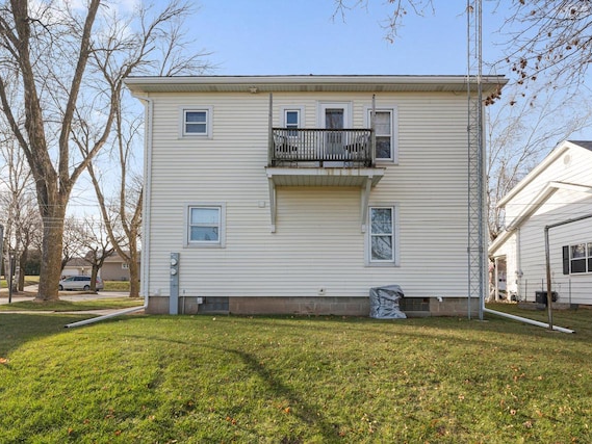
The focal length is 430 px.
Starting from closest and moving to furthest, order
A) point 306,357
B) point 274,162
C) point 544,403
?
point 544,403 → point 306,357 → point 274,162

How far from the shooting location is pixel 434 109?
1140cm

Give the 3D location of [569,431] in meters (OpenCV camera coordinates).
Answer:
(2.82, 2.15, 4.41)

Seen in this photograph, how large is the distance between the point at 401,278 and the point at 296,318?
116 inches

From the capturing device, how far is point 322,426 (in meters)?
4.69

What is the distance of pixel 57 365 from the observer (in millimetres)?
6090

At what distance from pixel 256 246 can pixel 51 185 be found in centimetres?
973

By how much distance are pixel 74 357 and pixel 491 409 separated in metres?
5.65

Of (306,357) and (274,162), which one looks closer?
(306,357)

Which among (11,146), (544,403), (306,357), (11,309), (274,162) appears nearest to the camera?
(544,403)

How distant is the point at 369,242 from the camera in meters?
11.3

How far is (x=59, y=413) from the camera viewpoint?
16.3 feet

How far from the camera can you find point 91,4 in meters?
16.9

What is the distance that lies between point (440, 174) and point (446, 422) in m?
7.74

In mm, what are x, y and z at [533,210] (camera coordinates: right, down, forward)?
(9597, -466, 17362)

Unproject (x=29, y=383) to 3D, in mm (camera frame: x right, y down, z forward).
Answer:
(-3363, 2037, 5571)

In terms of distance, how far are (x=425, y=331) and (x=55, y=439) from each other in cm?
633

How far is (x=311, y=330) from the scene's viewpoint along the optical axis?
27.8 ft

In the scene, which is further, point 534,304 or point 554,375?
point 534,304

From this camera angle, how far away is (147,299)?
11452mm

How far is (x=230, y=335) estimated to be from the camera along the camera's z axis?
783 cm

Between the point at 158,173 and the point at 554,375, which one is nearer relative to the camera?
the point at 554,375

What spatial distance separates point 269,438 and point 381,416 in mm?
1270
